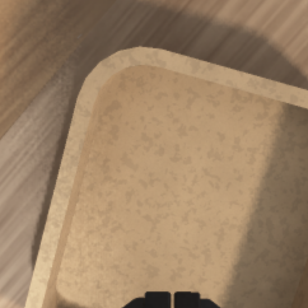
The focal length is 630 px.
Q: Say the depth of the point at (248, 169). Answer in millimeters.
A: ~282 millimeters
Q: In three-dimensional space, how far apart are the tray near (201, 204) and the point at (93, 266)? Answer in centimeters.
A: ~5.8 centimeters
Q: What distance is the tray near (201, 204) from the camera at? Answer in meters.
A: ~0.285 meters
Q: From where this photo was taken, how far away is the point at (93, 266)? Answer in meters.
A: ~0.292 meters
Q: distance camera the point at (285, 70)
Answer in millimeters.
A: ~278 millimeters
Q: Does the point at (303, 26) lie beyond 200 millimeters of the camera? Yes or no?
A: yes
